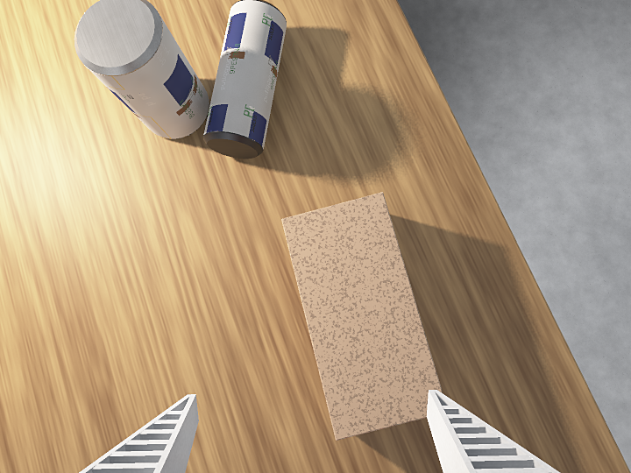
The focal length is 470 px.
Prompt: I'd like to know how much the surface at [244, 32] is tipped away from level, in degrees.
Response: 4

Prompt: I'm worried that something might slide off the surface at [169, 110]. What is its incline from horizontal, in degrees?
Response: 90

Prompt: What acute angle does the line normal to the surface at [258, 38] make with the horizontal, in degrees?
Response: 64

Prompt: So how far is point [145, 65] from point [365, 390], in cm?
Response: 28

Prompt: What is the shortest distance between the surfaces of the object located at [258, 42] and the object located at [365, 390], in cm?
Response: 7

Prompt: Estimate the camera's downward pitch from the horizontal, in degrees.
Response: 78

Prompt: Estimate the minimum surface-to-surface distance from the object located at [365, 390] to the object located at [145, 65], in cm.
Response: 14

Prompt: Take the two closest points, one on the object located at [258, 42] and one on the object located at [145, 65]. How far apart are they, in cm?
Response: 1

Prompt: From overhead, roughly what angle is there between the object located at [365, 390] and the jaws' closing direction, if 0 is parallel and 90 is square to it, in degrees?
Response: 77

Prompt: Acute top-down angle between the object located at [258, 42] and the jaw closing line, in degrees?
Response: 80

